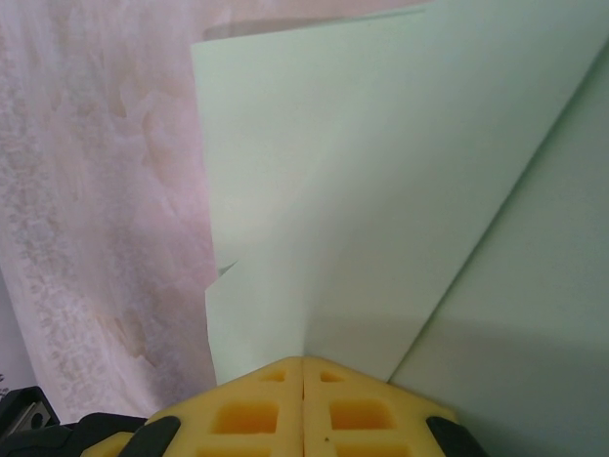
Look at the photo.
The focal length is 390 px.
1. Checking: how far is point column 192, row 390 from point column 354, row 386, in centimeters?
About 9.6 centimeters
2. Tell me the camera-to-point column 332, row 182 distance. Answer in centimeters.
About 7.2 centimeters
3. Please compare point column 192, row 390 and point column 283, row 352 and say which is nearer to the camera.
Point column 283, row 352
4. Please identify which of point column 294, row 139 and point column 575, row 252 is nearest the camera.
Point column 575, row 252
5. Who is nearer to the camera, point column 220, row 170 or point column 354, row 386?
Point column 354, row 386
